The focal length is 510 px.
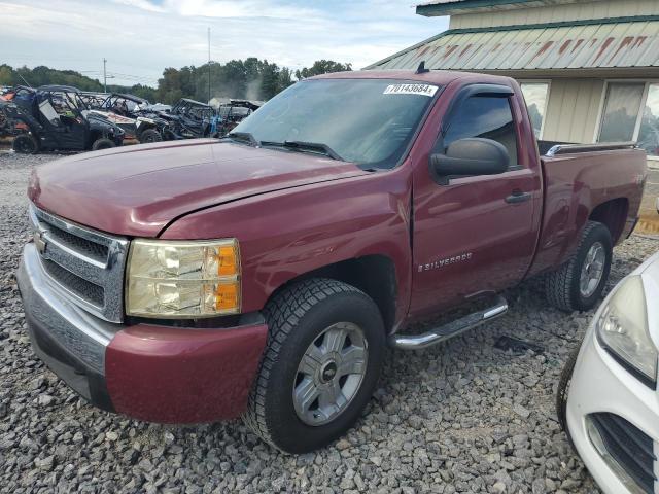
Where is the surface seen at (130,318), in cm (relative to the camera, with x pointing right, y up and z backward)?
(-78, -28, -202)

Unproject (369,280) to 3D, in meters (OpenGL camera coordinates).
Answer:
(0.21, -0.18, -2.72)

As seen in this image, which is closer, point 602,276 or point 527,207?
point 527,207

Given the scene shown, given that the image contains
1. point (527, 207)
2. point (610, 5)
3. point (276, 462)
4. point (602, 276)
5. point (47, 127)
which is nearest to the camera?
point (276, 462)

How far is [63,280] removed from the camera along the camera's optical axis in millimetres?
2352

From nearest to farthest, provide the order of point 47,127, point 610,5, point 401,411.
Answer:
point 401,411
point 610,5
point 47,127

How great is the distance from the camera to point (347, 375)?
2.61m

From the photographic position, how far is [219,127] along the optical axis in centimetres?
1958

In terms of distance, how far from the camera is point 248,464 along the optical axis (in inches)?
95.5

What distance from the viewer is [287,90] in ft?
12.8

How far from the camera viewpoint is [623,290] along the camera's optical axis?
7.48 feet

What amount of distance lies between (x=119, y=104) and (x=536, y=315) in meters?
24.5

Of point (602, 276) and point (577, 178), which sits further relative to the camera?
point (602, 276)

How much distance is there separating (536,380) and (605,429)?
1331 millimetres

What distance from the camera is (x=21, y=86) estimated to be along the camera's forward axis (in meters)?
15.1

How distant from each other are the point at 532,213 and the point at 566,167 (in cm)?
61

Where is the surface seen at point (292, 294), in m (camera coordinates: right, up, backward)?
(-0.16, -0.21, -2.28)

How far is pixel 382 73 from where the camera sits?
344cm

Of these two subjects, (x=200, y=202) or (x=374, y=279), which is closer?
(x=200, y=202)

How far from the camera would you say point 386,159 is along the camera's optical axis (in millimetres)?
2729

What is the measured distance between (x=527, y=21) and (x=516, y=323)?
35.3 ft

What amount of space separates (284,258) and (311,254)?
0.14 meters

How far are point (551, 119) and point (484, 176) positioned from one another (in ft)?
34.0
